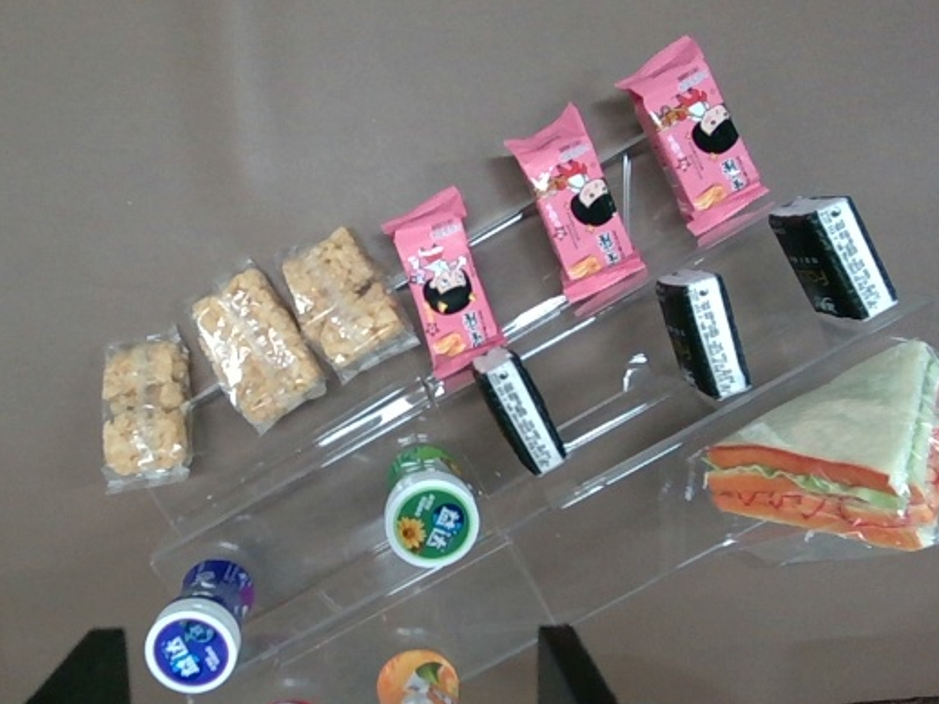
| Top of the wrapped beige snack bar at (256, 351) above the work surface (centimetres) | 5 |
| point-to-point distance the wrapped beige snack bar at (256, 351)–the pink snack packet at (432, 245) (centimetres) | 15 |
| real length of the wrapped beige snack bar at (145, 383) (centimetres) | 11 |
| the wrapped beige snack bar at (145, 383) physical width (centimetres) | 6 |
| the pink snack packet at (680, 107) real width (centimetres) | 5 |
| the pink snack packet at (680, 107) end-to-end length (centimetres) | 12 |
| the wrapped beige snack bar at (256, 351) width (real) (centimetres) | 7 |
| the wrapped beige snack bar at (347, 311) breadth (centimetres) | 7 |
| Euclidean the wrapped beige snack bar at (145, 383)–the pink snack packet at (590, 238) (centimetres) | 34 |
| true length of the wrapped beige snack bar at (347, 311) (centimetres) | 10 |
